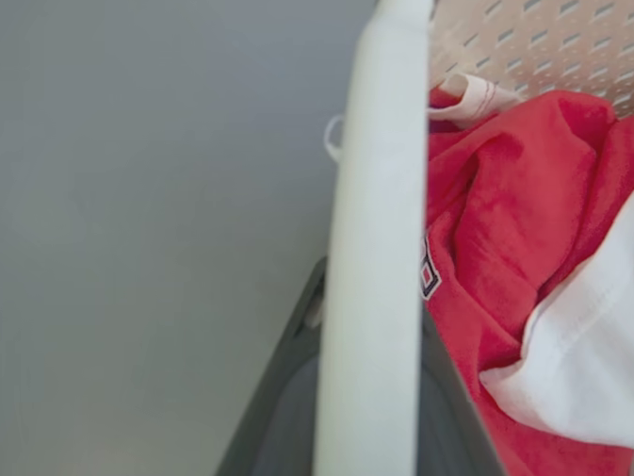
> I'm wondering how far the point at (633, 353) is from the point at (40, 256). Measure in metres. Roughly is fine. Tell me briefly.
0.22 m or so.
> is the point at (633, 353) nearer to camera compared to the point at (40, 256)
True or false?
True
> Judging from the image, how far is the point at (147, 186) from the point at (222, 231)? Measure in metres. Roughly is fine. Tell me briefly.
approx 0.04 m
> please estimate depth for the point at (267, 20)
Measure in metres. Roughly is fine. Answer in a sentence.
Its depth is about 0.22 m.
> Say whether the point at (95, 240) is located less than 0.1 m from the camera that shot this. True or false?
False
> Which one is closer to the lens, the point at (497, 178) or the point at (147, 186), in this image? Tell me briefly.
Should be the point at (497, 178).
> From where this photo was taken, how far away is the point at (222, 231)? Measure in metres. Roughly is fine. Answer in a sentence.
It's about 0.21 m away.
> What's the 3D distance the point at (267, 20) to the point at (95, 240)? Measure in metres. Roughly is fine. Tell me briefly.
approx 0.13 m
